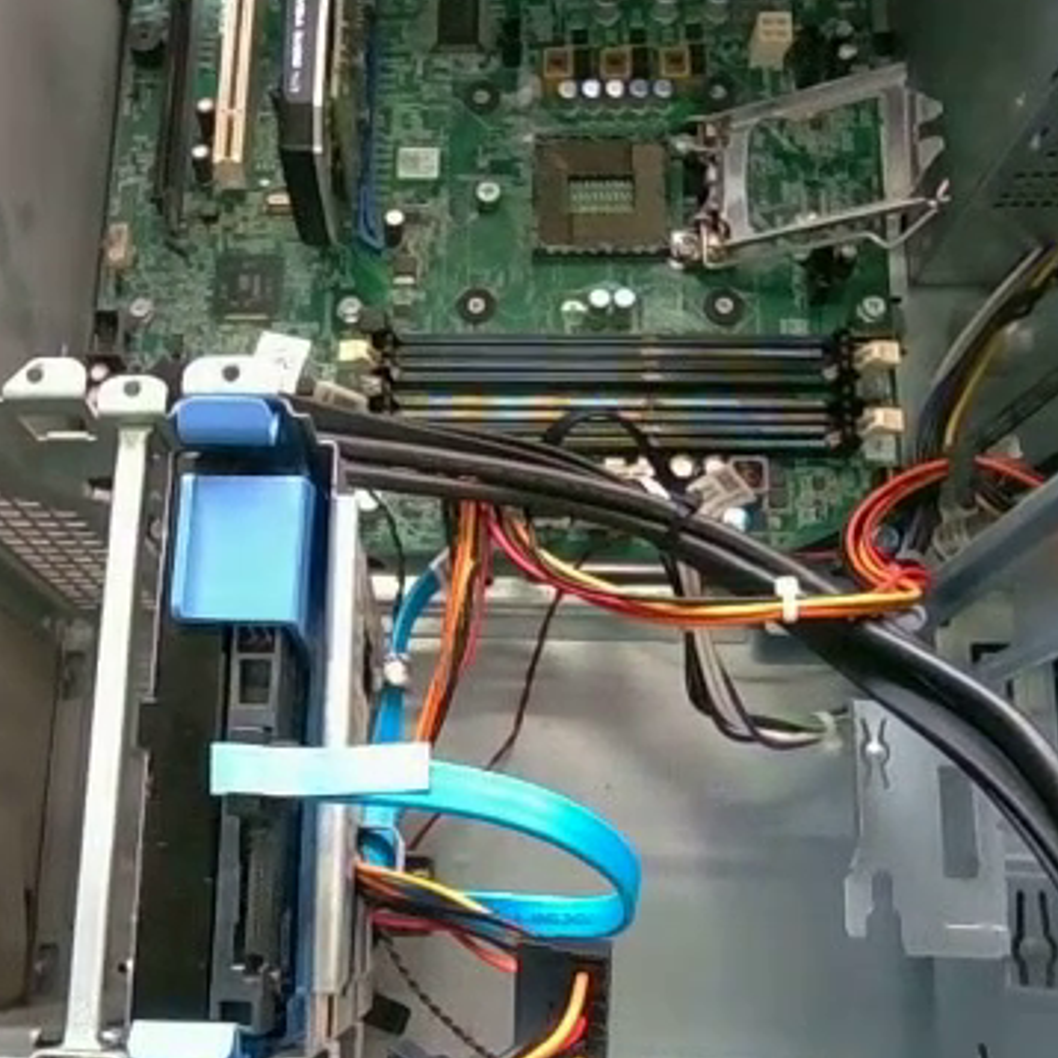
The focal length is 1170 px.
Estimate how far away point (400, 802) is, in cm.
18.2
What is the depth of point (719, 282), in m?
0.356
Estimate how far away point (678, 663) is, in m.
0.351
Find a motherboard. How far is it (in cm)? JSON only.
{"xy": [524, 190], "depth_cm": 36.7}
